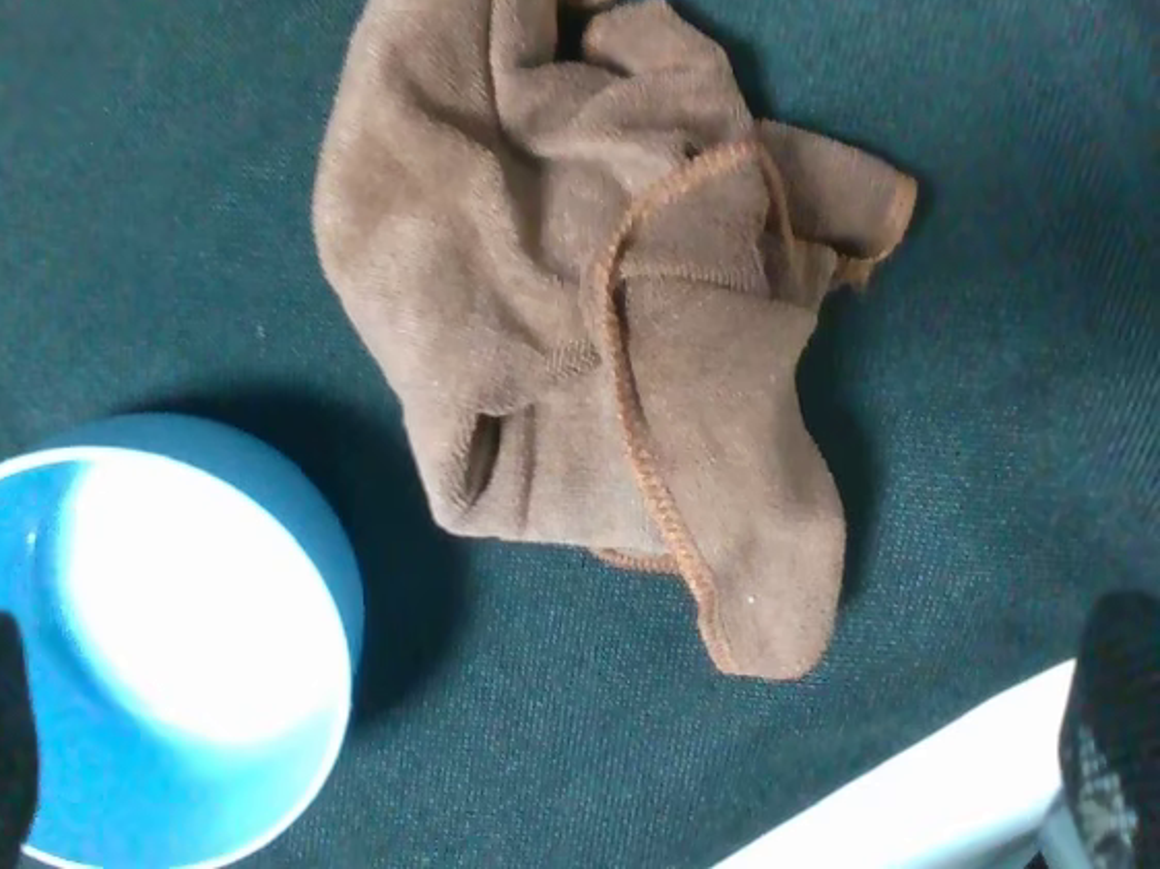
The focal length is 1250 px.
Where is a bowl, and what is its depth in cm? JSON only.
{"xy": [118, 663], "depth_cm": 36.3}
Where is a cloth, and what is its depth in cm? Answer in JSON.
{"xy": [605, 269], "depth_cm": 26.8}
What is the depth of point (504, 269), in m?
0.279
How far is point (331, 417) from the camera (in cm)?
34.7
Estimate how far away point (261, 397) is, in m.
0.346
